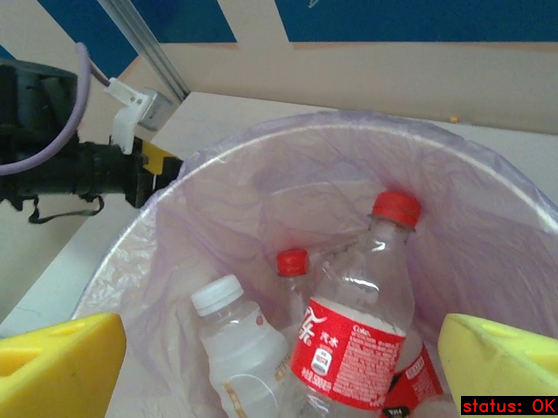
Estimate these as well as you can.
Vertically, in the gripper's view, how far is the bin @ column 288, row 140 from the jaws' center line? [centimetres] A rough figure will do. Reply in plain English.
Shift 1 centimetre up to line up.
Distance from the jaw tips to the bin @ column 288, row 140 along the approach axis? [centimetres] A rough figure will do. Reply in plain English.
The bin @ column 288, row 140 is 16 centimetres ahead.
